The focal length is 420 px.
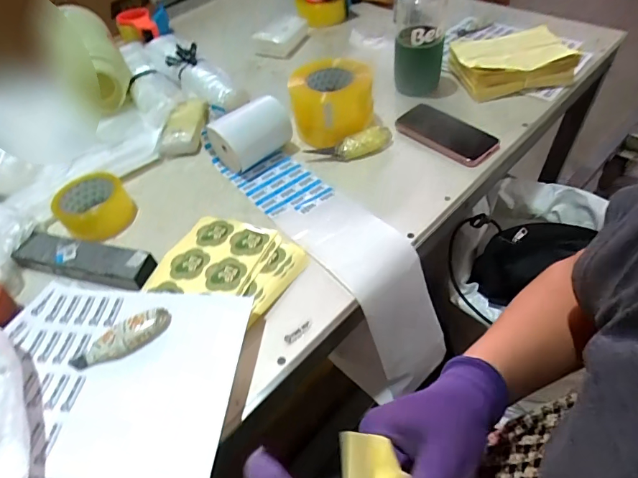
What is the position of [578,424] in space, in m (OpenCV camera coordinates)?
(0.151, 0.108, 0.244)

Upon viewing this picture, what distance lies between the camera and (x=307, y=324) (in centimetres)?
49.4

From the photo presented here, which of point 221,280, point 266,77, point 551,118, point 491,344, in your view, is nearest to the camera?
point 491,344

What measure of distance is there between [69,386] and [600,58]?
3.380ft

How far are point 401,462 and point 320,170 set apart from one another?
0.48m

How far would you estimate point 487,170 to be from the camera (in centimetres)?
64.9

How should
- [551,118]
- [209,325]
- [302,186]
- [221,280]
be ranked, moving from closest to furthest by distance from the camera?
[209,325], [221,280], [302,186], [551,118]

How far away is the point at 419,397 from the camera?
0.30m

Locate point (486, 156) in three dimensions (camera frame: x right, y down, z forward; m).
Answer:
(0.261, -0.129, 0.653)

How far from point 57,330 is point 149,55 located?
596mm

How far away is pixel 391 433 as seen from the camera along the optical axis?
279mm

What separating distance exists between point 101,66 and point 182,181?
0.25 metres

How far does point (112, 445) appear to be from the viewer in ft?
1.31

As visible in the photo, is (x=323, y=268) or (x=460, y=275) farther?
(x=460, y=275)

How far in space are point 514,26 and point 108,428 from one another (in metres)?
0.99

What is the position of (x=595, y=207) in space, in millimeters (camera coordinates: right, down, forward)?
(500, -57, 758)

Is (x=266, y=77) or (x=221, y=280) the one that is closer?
(x=221, y=280)

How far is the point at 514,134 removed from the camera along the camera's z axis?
2.205 ft

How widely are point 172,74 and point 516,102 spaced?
2.152ft

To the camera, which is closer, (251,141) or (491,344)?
(491,344)

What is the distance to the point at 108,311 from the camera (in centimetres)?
49.2

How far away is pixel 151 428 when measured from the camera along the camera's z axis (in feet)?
1.34

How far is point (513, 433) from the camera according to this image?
14.79 inches
